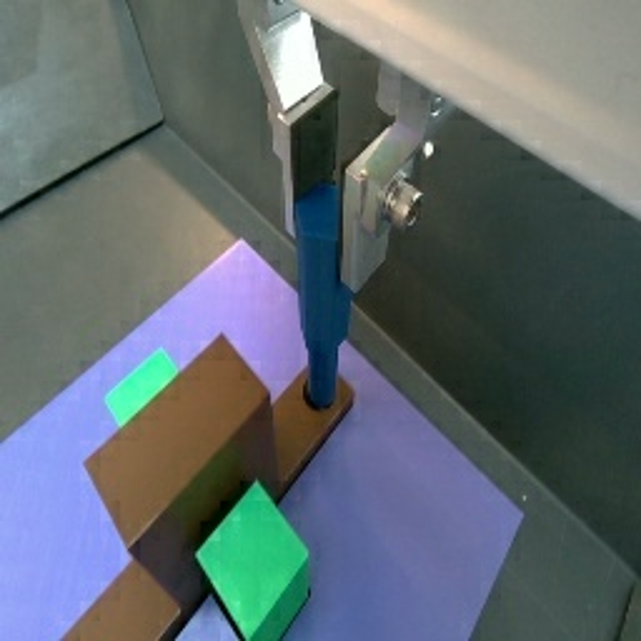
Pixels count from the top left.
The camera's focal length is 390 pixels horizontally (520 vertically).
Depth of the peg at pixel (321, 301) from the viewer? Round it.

About 0.17 metres.

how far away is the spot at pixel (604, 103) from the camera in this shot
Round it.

Maybe 0.05 metres.

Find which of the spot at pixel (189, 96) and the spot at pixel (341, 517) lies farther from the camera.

I think the spot at pixel (189, 96).

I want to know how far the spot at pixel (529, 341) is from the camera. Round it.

Somewhere near 0.25 metres.

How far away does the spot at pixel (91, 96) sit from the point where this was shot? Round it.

Close to 0.42 metres.

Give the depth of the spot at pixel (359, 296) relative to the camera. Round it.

Somewhere near 0.34 metres.

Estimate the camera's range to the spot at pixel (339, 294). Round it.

It's about 0.16 metres away.

